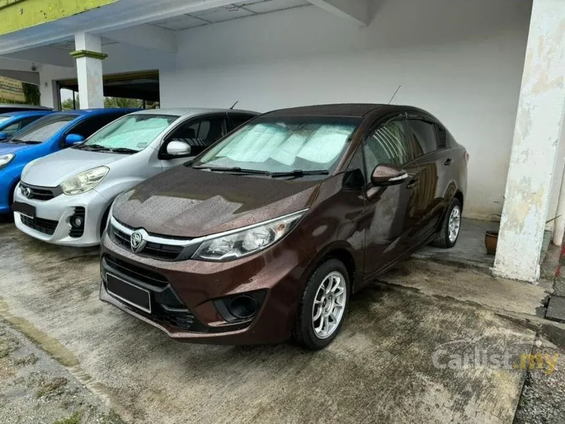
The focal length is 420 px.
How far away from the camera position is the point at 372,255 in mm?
3072

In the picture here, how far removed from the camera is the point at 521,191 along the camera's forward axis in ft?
12.4

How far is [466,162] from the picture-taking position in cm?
483

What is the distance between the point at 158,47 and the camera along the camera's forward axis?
953cm

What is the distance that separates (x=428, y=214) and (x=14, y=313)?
3551mm

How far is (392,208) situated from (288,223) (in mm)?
1168

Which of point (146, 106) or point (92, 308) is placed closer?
point (92, 308)

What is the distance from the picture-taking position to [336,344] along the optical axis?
2830 millimetres

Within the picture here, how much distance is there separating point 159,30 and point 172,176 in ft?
24.8

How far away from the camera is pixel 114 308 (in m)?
3.31

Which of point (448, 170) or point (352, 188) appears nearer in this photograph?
point (352, 188)

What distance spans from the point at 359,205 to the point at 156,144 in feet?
8.67

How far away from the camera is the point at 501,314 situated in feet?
10.8

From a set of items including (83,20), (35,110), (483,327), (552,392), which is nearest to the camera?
(552,392)

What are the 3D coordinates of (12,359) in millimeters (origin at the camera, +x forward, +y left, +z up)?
(2650, 1696, -930)

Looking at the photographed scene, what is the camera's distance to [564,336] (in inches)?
118

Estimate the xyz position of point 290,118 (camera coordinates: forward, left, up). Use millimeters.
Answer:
(3576, -70, 792)

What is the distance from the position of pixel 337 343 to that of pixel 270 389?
65 cm

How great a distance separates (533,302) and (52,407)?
3.58 meters

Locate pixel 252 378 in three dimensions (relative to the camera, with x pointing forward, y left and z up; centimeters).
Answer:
(248, 18, -98)

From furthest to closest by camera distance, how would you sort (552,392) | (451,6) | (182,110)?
(451,6) → (182,110) → (552,392)

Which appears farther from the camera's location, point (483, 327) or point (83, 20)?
point (83, 20)

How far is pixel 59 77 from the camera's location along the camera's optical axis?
1452cm
